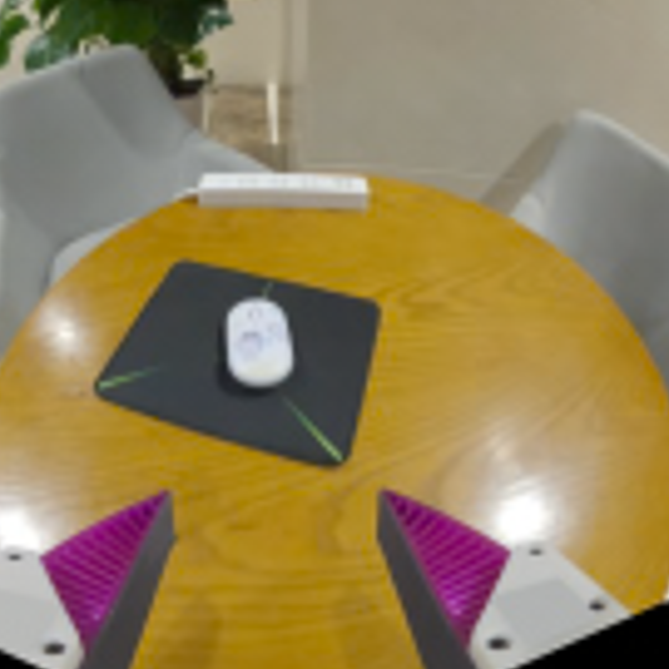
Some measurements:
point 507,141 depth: 104.7 cm
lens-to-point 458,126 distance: 100.1 cm
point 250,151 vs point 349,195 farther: point 250,151
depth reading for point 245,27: 277.3 cm
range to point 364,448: 36.5 cm
